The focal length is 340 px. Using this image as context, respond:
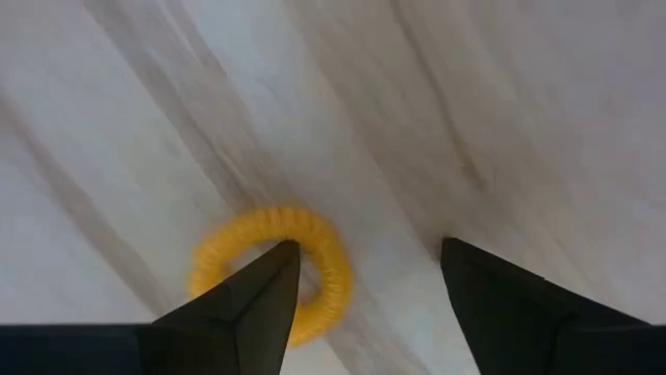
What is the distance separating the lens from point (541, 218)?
10.2 cm

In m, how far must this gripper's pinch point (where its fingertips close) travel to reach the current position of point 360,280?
0.010

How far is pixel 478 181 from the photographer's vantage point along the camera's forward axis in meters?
0.099

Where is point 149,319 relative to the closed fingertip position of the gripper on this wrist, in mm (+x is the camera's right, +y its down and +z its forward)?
(-75, 26, 7)

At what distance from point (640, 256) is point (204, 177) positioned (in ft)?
0.453

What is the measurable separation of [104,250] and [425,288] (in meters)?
0.105

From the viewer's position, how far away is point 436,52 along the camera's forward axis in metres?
0.089

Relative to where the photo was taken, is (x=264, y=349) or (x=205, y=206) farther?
(x=205, y=206)

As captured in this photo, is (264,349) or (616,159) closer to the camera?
(264,349)

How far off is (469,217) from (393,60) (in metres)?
0.051

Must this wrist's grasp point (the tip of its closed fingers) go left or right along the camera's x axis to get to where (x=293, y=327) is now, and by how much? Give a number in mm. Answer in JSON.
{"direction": "left", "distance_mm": 24}

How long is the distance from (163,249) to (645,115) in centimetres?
14.8

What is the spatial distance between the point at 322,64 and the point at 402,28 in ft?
0.074

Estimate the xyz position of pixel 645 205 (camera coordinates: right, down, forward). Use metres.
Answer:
(0.094, 0.005, 0.100)

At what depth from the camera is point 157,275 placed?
0.111 m

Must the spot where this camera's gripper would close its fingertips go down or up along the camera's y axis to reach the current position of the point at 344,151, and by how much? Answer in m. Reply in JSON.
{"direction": "up", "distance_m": 0.030}

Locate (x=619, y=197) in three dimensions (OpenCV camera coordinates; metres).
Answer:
(0.085, 0.002, 0.100)

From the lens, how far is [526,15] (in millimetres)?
86

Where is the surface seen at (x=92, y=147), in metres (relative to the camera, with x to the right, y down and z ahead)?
(-0.072, -0.013, 0.098)

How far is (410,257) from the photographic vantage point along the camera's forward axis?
107 millimetres

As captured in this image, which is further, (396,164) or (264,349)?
(396,164)

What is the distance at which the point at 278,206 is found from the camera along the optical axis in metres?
0.102

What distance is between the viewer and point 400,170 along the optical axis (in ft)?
0.323

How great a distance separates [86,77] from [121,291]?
6.9 cm

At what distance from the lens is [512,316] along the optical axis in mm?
69
